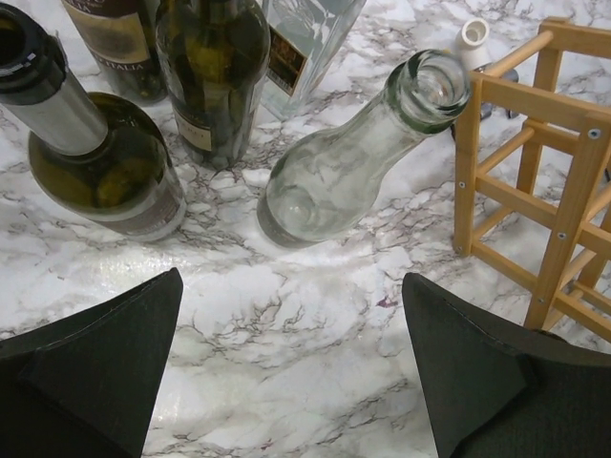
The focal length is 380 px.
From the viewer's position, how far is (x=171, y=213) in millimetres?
301

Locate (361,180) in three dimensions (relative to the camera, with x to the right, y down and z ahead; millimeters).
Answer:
(31, -32, 223)

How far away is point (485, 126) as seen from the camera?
51.0 cm

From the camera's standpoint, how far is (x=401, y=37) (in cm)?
49.5

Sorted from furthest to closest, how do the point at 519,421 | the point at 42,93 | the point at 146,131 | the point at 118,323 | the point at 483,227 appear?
1. the point at 483,227
2. the point at 146,131
3. the point at 42,93
4. the point at 118,323
5. the point at 519,421

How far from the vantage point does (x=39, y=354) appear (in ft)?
0.233

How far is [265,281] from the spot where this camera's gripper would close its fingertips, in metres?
0.271

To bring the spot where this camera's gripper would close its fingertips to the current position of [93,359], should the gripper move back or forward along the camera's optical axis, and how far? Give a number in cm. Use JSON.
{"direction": "back", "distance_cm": 6.1}

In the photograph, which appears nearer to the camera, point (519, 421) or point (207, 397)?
point (519, 421)

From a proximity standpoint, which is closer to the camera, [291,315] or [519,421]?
[519,421]

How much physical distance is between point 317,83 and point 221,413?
362mm

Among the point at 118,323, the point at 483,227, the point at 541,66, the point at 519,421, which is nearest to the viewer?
the point at 519,421

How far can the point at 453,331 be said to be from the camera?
0.325ft

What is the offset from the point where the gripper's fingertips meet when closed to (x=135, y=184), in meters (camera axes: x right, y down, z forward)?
(-0.094, -0.047, 0.067)

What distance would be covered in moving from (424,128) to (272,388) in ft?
1.118

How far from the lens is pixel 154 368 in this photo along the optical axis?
0.123 m

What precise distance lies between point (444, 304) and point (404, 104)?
0.259 ft

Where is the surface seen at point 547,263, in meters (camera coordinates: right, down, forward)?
(0.230, 0.029, 0.356)

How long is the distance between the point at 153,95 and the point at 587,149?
0.394m

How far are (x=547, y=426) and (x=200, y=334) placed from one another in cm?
37.1

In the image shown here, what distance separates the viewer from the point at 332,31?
292mm

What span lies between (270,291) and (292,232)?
126 mm

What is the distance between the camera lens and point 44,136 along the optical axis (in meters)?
0.158

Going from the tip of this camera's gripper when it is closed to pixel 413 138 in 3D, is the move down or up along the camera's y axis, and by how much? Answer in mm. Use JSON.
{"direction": "up", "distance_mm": 59}

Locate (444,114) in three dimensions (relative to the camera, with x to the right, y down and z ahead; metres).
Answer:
(0.052, -0.046, 0.144)

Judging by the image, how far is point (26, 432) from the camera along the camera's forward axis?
0.069m

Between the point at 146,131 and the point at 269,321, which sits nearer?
the point at 146,131
